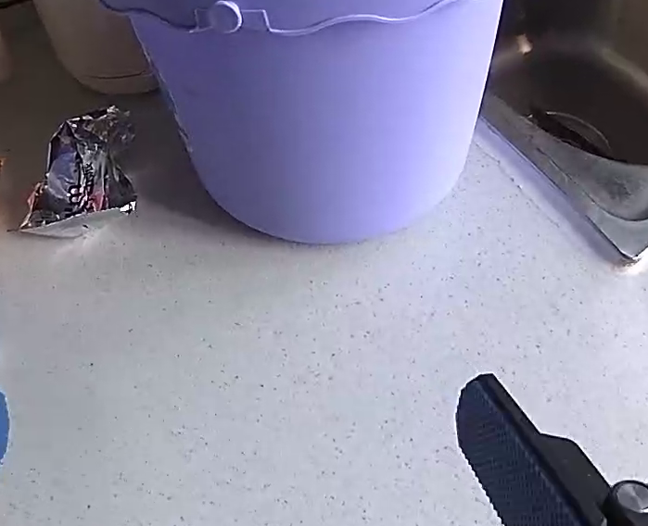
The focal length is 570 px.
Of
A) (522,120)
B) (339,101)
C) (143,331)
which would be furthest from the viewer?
(522,120)

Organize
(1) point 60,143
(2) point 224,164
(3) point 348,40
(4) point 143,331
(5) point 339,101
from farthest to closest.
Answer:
(1) point 60,143 → (4) point 143,331 → (2) point 224,164 → (5) point 339,101 → (3) point 348,40

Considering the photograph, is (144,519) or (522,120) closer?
(144,519)

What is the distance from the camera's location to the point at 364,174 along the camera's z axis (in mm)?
233

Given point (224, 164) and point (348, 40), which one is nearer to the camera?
point (348, 40)

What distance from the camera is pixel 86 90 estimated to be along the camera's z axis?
38.0 cm

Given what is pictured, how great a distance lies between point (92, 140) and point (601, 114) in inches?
20.91

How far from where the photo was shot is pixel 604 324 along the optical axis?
0.254 meters

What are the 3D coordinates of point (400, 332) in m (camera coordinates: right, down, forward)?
(0.036, 0.032, 0.260)

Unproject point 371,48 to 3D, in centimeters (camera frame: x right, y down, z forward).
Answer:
(1.6, -6.7, 17.0)

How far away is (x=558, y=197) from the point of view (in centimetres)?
29.8

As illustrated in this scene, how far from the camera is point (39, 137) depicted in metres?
0.354

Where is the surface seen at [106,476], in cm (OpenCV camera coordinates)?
(-9.1, 9.5, 22.4)

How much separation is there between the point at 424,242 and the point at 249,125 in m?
0.118

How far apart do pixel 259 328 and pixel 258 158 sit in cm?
8.1

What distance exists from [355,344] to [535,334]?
0.085 metres

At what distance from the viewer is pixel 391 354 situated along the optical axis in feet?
0.833

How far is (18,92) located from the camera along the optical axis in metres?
0.390

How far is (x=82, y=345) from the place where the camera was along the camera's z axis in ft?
0.859

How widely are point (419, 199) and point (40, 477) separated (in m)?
0.219

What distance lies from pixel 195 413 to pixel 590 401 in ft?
0.582

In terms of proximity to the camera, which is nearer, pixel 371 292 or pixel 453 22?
pixel 453 22

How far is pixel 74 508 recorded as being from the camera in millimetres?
215
